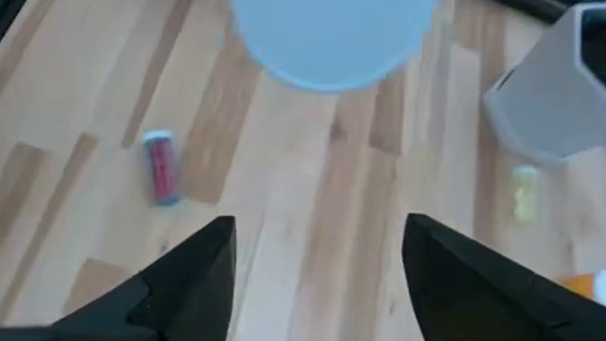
measured depth of the spot at pixel (228, 190) (cm) = 42.6
the spot at pixel (390, 265) ↔ the spot at pixel (292, 238) distance (cm) = 10.0
depth reading for the spot at pixel (292, 238) (cm) = 43.2
the spot at pixel (343, 82)/the spot at pixel (81, 7) farther from lens = spot at pixel (81, 7)
